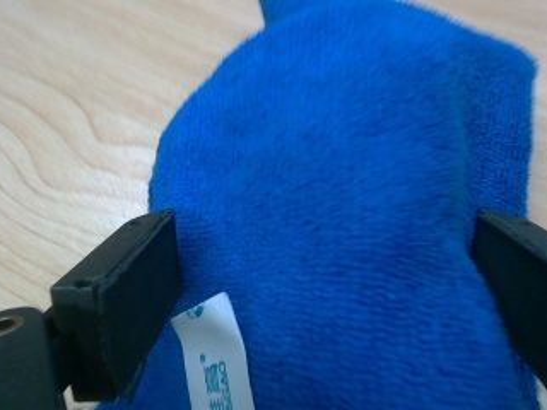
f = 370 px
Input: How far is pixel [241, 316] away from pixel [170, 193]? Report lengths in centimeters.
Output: 4.4 centimeters
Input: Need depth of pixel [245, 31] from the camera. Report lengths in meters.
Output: 0.178 meters
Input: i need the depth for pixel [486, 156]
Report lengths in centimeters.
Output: 10.5 centimeters
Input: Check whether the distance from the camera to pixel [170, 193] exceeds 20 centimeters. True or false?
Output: False
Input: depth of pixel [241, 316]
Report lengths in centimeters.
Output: 8.8 centimeters
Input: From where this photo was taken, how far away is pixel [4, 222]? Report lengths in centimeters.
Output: 13.6 centimeters
